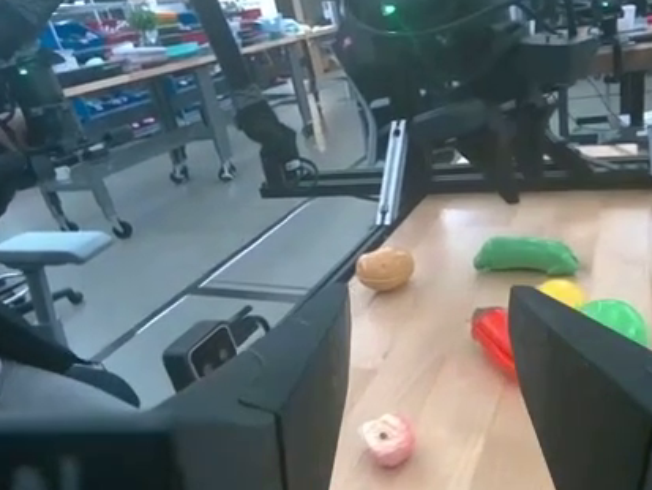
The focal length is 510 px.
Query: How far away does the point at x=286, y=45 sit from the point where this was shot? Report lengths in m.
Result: 4.98m
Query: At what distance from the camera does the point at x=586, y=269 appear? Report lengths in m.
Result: 0.45m
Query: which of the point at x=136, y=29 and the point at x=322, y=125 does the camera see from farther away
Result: the point at x=322, y=125
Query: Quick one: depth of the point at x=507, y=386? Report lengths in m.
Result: 0.34m
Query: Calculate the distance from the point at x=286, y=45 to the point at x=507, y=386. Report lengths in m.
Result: 5.09m
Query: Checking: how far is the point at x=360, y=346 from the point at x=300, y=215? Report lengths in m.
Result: 3.12m
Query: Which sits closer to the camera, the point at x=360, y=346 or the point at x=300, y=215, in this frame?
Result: the point at x=360, y=346
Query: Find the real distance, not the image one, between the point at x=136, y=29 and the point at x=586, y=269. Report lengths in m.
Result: 4.19m
